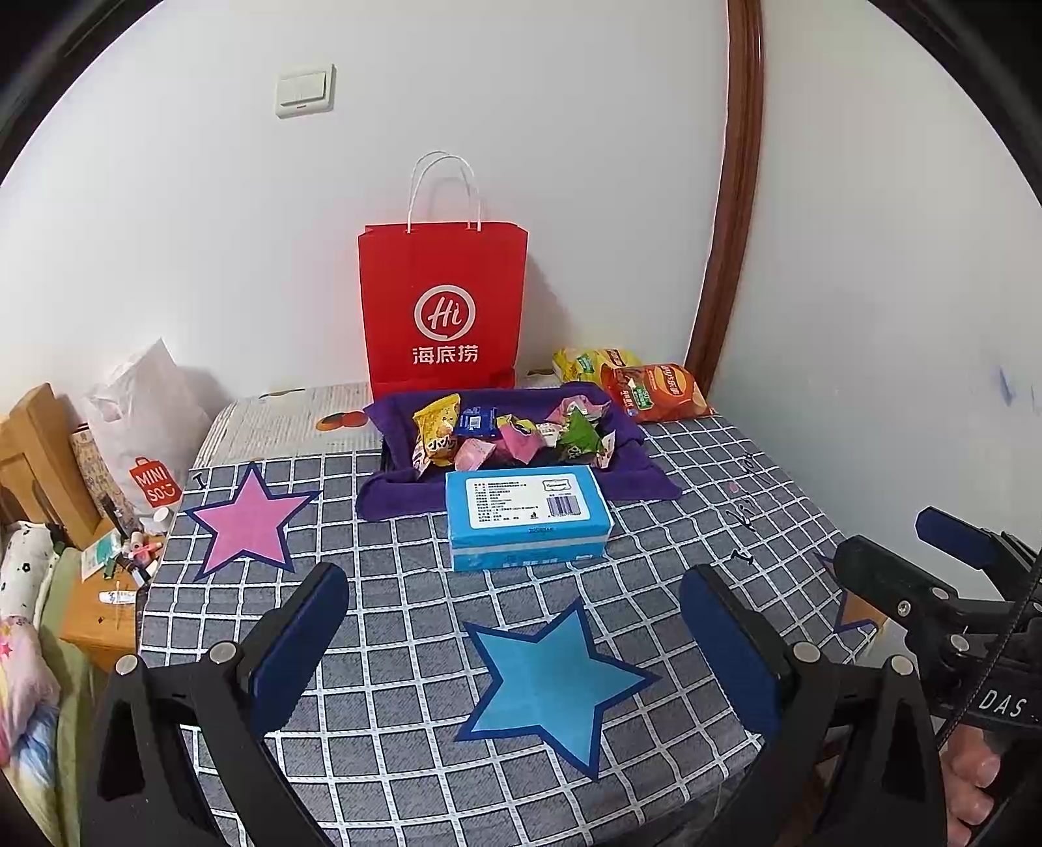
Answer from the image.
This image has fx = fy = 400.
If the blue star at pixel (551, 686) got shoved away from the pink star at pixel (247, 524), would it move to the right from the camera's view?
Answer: Yes.
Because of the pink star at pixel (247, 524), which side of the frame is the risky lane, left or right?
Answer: Left.
